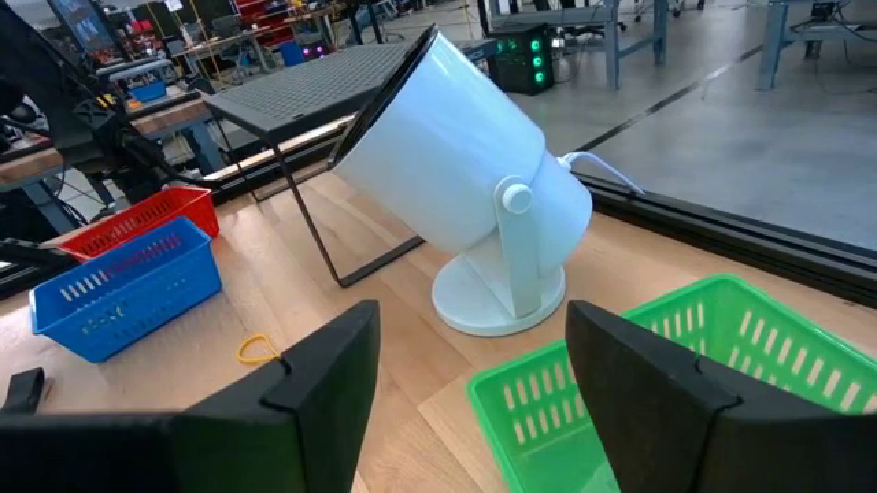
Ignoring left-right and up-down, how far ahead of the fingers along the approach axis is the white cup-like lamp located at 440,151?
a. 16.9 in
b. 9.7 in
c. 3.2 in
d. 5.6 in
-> d
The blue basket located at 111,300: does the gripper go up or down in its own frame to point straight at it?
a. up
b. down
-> b
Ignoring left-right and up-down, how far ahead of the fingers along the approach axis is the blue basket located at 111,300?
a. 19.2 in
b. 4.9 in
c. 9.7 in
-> c
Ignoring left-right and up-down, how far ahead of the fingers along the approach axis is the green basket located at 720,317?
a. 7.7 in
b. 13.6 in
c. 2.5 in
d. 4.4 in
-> d
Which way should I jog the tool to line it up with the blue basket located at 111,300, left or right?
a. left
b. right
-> a
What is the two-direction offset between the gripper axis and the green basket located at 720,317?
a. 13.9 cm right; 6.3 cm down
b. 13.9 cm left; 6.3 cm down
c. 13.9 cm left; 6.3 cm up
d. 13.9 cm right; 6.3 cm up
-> a
